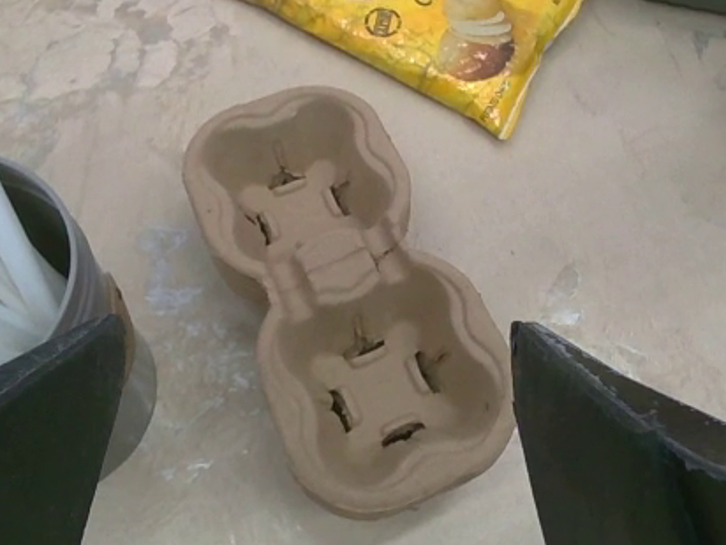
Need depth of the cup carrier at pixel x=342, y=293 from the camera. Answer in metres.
0.319
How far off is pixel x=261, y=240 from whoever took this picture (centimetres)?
35.7
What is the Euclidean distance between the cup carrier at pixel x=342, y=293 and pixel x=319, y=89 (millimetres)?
118
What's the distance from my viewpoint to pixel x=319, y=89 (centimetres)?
36.4
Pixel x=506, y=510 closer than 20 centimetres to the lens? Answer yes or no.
No.
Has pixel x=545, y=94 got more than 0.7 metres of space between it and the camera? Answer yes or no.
No.
